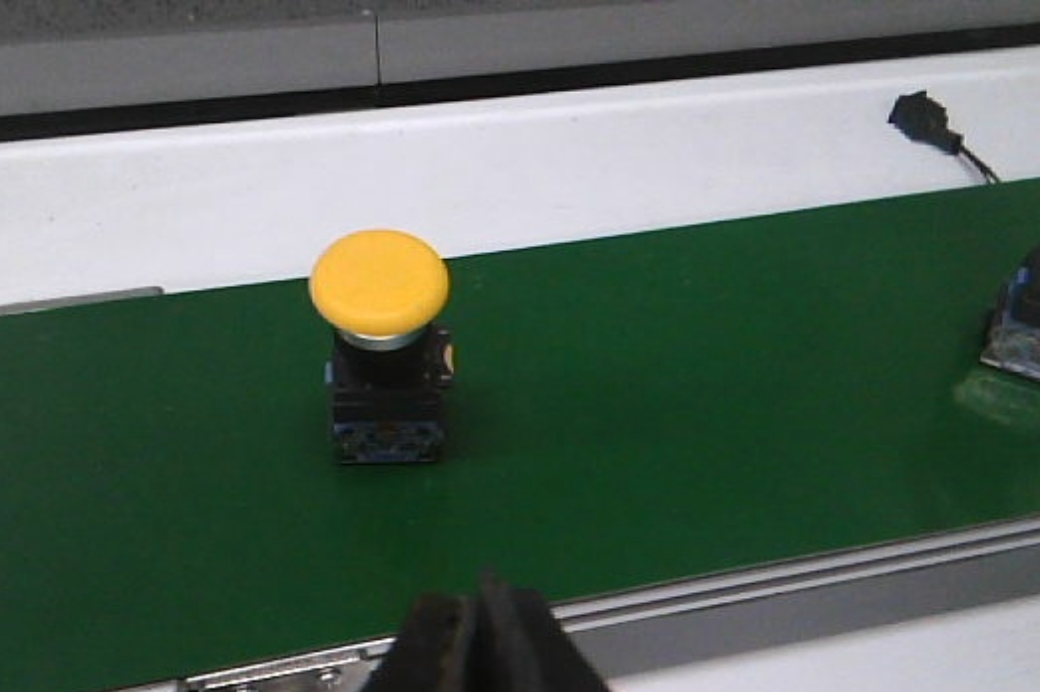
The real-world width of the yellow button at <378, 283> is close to 4cm.
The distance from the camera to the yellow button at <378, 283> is 26cm.
